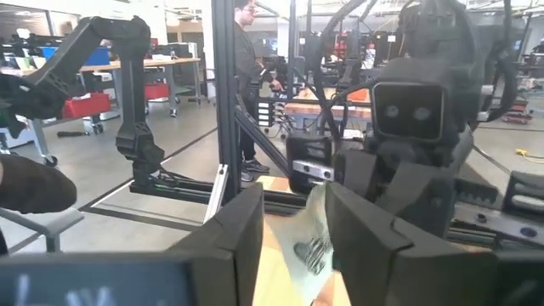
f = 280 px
(1) So how far away from us is the surface at (x=314, y=116) in this picture?
Options: 25 inches | 123 inches | 73 inches | 43 inches
Solution: 73 inches
(2) Tell me how far into the scene the surface at (x=456, y=95) sits, measured from the camera.
Options: 7 inches | 15 inches
Solution: 7 inches
(3) Estimate how far from the lens the surface at (x=278, y=211) is.
Options: 106 inches | 24 inches | 221 inches | 51 inches
Solution: 24 inches
(4) Tell me which of the surface at (x=448, y=114) and the surface at (x=490, y=246) is more distant from the lens.
Options: the surface at (x=490, y=246) | the surface at (x=448, y=114)
Solution: the surface at (x=490, y=246)
(5) From the camera's point of view, is the surface at (x=523, y=224) more than 3 inches away?
Options: Yes | No
Solution: Yes
(6) How far from the surface at (x=314, y=116) is the surface at (x=448, y=114)?
Options: 105 inches | 67 inches
Solution: 67 inches
(7) Please report the distance between the lens and the surface at (x=200, y=125).
Options: 179 inches | 113 inches
Solution: 179 inches
(8) From the surface at (x=523, y=224), how far is the surface at (x=456, y=95)?
Options: 28 inches | 14 inches | 7 inches | 3 inches
Solution: 3 inches
